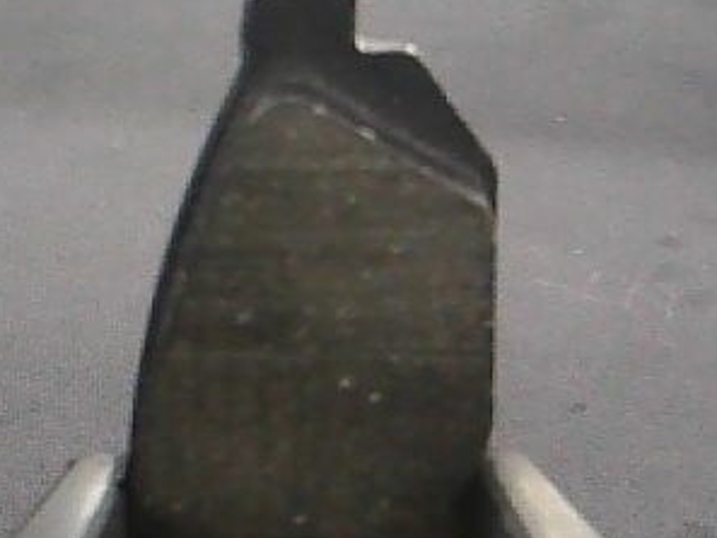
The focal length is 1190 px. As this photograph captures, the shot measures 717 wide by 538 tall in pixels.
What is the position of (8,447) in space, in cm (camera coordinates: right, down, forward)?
(-14.1, 7.2, 47.8)

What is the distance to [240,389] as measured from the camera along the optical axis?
0.118 metres

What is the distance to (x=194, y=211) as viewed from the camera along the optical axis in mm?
116

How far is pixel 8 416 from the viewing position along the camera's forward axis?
1.620 ft

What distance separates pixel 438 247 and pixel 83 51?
2.331ft

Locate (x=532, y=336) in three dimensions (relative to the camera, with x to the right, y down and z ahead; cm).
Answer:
(8.1, 3.1, 56.4)

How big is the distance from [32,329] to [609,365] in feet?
0.859

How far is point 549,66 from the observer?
81.3 centimetres

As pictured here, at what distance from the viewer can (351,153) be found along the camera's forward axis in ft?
0.382

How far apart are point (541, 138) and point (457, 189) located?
0.621 meters

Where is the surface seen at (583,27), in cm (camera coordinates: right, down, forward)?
(16.1, -17.4, 87.1)

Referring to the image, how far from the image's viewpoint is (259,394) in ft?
0.389

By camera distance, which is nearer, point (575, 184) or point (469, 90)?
point (575, 184)

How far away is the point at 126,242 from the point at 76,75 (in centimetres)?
20.1

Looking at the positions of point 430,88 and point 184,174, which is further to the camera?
point 184,174

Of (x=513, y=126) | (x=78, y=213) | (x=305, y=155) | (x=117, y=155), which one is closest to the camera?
(x=305, y=155)

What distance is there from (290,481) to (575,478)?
384 millimetres

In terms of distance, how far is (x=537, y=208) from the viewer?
65.9 cm

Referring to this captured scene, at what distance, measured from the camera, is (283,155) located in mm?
115

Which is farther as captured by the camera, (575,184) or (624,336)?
(575,184)

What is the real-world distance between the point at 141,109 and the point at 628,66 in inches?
13.03

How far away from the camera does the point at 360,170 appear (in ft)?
0.384

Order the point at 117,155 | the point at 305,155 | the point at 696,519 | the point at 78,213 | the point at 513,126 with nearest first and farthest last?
the point at 305,155 → the point at 696,519 → the point at 78,213 → the point at 117,155 → the point at 513,126
